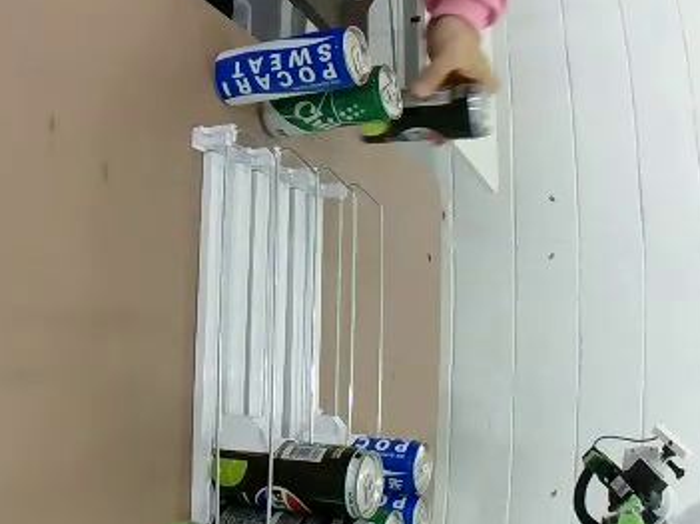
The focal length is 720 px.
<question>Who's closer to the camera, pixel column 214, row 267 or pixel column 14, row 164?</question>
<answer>pixel column 14, row 164</answer>
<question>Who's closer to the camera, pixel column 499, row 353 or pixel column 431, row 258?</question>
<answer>pixel column 431, row 258</answer>
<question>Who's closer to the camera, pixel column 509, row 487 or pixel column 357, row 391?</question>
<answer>pixel column 357, row 391</answer>
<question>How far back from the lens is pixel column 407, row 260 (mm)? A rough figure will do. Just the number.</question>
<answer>1071</answer>
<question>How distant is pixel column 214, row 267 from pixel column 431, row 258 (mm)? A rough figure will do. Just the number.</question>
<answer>618</answer>
